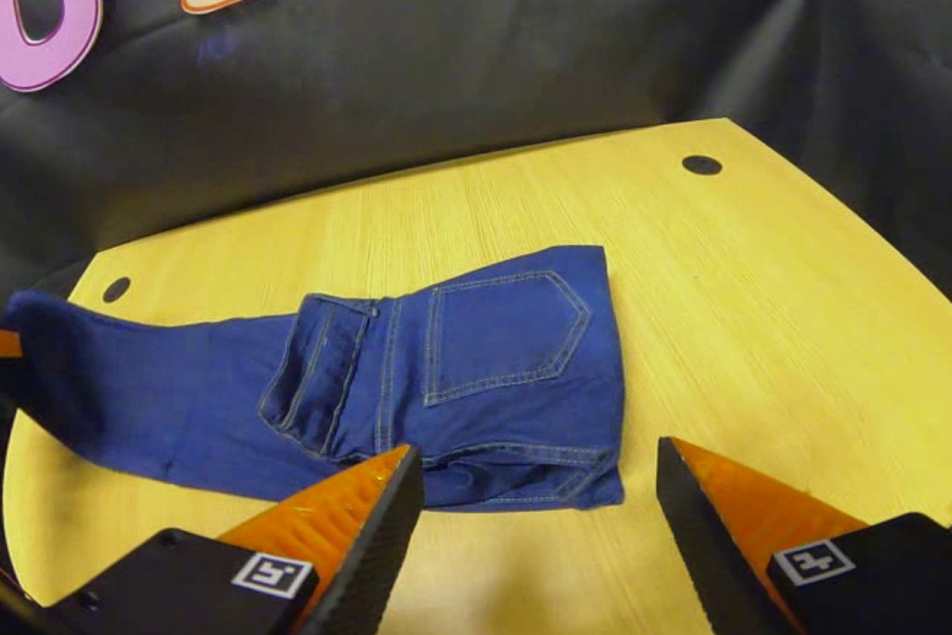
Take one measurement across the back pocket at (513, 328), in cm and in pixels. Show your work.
Actual size ~ 12.2 cm
Edges: (426, 347), (589, 312)
Size in the image = sqrt((589 - 426)**2 + (347 - 312)**2) = 167 px
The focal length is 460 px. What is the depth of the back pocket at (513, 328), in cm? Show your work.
Distance = focal length * actual size / size in the image = 460 * 12.2 / 167 = 33.6 cm
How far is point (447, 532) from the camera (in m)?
0.25
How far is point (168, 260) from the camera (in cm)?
51.6
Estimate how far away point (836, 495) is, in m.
0.24
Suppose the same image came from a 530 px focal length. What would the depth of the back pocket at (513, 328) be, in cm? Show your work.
Distance = focal length * actual size / size in the image = 530 * 12.2 / 167 = 38.7 cm
